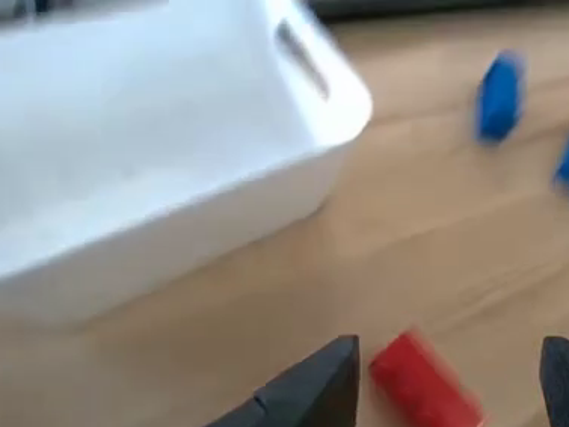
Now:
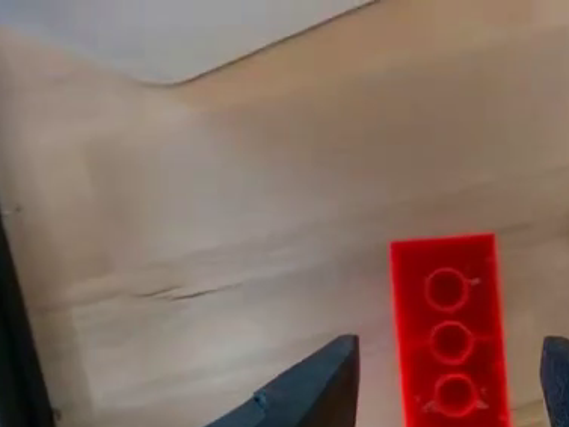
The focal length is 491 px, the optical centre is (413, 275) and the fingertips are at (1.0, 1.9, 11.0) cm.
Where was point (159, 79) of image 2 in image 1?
[68, 318]
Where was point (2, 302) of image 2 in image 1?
out of view
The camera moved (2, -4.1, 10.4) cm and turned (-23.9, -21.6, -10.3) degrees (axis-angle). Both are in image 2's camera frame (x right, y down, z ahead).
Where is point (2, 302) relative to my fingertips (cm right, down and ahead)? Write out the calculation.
In image 1: out of view, so can't triangulate
Depth ≈ 17.0 cm
Right of the camera ≈ -14.5 cm
Down from the camera ≈ 0.9 cm
From the fingertips = (right, down, depth) - fingertips = (-14.5, 0.9, 17.0) - (1.0, 1.9, 11.0) = (-15.5, -1.0, 6.0) cm
If I closed now, would that point be between the fingertips? no
